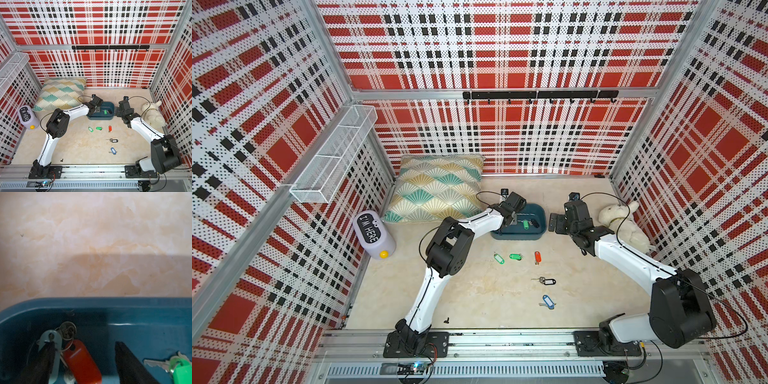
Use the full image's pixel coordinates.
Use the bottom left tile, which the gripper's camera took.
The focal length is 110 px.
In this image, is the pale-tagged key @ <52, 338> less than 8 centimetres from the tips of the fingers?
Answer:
yes
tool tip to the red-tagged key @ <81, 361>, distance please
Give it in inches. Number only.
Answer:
0.7
